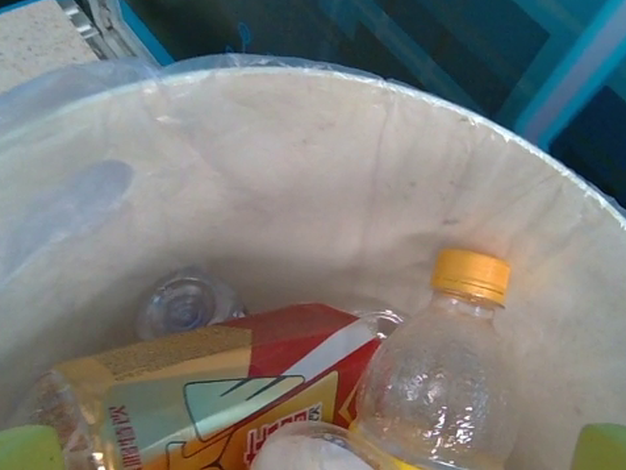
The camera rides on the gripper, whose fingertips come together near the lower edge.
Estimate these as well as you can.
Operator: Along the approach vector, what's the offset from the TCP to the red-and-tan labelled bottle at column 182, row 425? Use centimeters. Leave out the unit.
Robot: 7.0
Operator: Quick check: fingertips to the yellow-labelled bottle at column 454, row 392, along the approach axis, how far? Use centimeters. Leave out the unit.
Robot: 8.9
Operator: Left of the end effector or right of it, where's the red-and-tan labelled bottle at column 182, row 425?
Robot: left
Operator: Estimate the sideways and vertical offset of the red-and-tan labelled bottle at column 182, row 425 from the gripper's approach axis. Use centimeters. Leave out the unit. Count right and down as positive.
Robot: (-4.7, 6.2)
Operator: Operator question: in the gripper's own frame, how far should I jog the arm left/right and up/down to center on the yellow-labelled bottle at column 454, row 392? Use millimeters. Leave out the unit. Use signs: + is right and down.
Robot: (55, 63)
